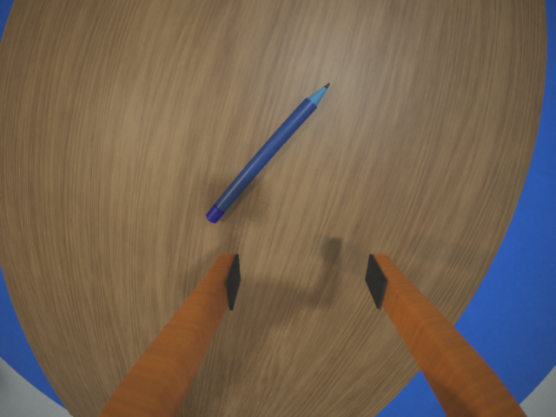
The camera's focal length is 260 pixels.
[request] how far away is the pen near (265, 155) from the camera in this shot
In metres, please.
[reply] Close to 0.172 m.
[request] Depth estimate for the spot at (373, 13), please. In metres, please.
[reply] Roughly 0.146 m from the viewpoint.
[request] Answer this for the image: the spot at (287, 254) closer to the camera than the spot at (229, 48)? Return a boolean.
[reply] false
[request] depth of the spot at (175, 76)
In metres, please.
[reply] The spot at (175, 76) sits about 0.167 m away.
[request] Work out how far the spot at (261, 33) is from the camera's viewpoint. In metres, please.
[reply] About 0.156 m.
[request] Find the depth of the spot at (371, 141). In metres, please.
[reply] It's about 0.176 m away.
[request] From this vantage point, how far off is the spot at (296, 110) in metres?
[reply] It's roughly 0.164 m from the lens.
